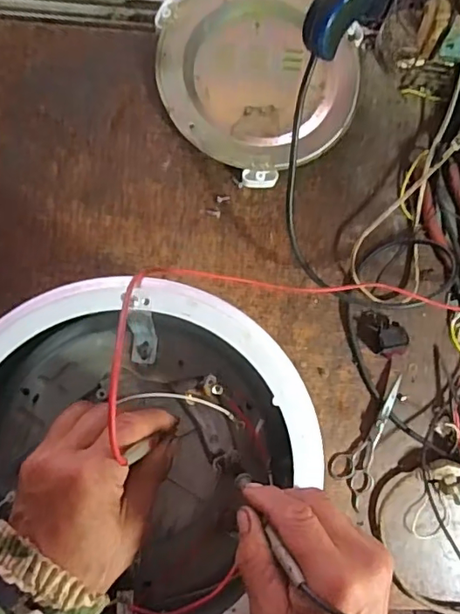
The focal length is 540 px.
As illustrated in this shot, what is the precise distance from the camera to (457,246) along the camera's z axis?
22.11 inches

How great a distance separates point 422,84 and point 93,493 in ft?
1.733

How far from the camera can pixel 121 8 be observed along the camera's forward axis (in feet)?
1.951

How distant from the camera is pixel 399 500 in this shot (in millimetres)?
533

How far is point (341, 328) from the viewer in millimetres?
553

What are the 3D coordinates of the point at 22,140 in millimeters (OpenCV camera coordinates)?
(-200, -159, 545)

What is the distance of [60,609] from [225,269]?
0.353 metres

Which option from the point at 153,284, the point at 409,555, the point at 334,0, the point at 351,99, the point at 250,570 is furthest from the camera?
the point at 351,99

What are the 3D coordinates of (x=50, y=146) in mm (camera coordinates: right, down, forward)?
(-174, -154, 548)

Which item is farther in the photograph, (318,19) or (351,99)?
(351,99)

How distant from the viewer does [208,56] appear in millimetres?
577

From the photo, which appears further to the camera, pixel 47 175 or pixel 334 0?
pixel 47 175

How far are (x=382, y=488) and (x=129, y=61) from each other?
0.503 metres

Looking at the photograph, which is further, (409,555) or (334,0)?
(409,555)

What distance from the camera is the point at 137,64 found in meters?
0.570

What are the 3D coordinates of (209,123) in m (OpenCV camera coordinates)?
(-0.020, -0.182, 0.563)

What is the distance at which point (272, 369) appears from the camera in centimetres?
34.8

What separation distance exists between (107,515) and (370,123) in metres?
0.475

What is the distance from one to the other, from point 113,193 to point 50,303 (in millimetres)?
232

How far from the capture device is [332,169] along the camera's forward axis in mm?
572

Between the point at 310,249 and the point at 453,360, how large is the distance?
0.625 feet

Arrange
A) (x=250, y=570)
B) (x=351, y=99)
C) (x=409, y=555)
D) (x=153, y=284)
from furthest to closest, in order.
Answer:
(x=351, y=99) > (x=409, y=555) > (x=153, y=284) > (x=250, y=570)

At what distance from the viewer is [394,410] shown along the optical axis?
0.549 meters
